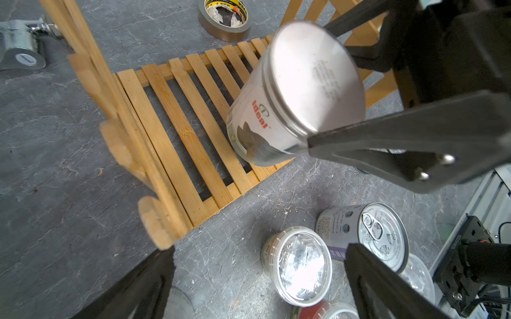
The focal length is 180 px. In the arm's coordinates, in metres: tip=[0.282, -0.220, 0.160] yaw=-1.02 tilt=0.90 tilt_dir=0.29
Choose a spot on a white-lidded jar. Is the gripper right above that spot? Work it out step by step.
White-lidded jar: pixel (295, 255)
Going straight down, the gripper lands at: (222, 242)
Error right in the image ~ 0.070 m
Error up in the image ~ -0.011 m
Image right, in the arm's axes = (cos(yaw), sin(yaw)) = (cos(-1.02), sin(-1.02)) = (0.523, -0.852)
Image up, in the arm's axes = (-sin(yaw), cos(yaw)) = (0.852, 0.523)
Move = error right * image right + error up * image up = 0.070 * (0.523, -0.852) + (-0.011) * (0.852, 0.523) = (0.027, -0.065) m
Target = tip + move = (0.282, -0.220) + (0.027, -0.065) = (0.309, -0.285) m
Length of the move = sqrt(0.027**2 + (-0.065)**2) = 0.070 m
Lined up (within 0.02 m)? 0.070 >= 0.02, so no
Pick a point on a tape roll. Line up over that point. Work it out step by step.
Tape roll: pixel (227, 33)
Going straight down, the gripper lands at: (222, 242)
Error right in the image ~ -0.016 m, ignoring height (the point only appears right of the landing spot because of the viewpoint)
Error up in the image ~ 0.317 m
Image right, in the arm's axes = (cos(yaw), sin(yaw)) = (cos(-1.02), sin(-1.02)) = (0.523, -0.852)
Image up, in the arm's axes = (-sin(yaw), cos(yaw)) = (0.852, 0.523)
Move = error right * image right + error up * image up = -0.016 * (0.523, -0.852) + 0.317 * (0.852, 0.523) = (0.262, 0.179) m
Target = tip + move = (0.282, -0.220) + (0.262, 0.179) = (0.544, -0.041) m
Length of the move = sqrt(0.262**2 + 0.179**2) = 0.317 m
Lined up to begin with (within 0.02 m)? 0.317 >= 0.02, so no
